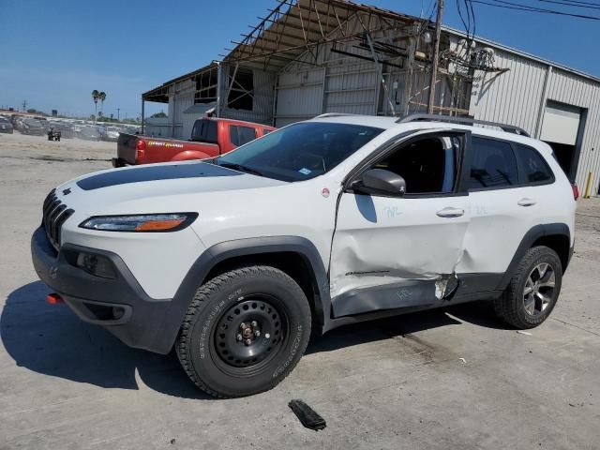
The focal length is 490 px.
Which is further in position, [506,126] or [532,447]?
[506,126]

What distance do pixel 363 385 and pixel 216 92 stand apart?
26.3m

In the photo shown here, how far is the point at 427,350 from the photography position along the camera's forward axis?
4.05 m

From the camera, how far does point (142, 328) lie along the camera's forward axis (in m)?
2.64

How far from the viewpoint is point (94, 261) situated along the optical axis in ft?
8.59

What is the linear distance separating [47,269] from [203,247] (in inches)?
37.8

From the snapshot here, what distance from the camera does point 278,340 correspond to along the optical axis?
3113mm

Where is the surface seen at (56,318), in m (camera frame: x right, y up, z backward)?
(-1.98, -0.76, -4.01)

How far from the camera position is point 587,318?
521 cm

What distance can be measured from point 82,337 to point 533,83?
19.0m

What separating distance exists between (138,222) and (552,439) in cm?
270

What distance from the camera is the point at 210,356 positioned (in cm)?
287

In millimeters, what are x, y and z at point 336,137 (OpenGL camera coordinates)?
(276, 669, -3760)

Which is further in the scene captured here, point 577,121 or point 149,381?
point 577,121

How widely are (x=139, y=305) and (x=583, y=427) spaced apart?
109 inches

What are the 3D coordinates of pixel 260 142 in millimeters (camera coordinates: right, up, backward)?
(-347, 723, -4293)

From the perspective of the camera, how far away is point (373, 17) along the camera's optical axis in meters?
18.7

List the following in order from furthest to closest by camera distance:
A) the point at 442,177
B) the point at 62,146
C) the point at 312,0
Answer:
the point at 62,146, the point at 312,0, the point at 442,177

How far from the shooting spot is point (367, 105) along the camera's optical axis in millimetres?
19422

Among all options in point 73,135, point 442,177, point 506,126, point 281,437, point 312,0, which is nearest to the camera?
point 281,437

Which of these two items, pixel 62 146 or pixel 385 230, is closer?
pixel 385 230

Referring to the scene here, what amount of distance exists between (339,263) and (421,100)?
15439 millimetres

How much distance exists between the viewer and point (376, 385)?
3.36 metres
